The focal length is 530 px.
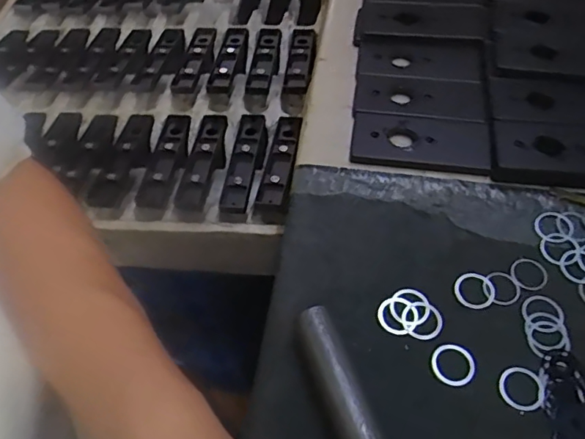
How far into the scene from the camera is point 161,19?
2.537ft

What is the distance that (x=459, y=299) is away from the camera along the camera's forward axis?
347 millimetres

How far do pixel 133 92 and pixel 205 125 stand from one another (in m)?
0.117

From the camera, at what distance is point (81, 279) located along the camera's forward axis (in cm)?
28.5

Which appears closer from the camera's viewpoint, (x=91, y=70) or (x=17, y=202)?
(x=17, y=202)

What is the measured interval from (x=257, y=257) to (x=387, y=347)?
27.0cm

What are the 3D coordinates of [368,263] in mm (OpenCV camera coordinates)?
(52, 30, 366)

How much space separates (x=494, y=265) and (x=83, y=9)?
0.731m

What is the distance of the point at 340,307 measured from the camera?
34.4 centimetres

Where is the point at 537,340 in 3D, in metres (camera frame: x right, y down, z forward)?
(0.153, 0.075, 0.330)

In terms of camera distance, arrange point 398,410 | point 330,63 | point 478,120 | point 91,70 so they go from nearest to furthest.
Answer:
point 398,410 < point 478,120 < point 330,63 < point 91,70

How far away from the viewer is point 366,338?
33.1 cm

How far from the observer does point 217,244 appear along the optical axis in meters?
0.568

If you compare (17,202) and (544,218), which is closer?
(17,202)

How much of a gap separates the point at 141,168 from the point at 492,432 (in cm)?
51.1

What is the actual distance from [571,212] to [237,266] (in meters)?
0.344

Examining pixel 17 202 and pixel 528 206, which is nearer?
pixel 17 202

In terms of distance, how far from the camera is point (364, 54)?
18.91 inches

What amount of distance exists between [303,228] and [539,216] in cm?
17.1

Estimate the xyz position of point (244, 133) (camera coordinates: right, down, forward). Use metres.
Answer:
(-0.058, -0.103, 0.641)

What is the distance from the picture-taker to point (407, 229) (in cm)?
37.9

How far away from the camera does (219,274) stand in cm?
60.7

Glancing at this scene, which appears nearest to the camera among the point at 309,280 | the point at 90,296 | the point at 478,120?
the point at 90,296
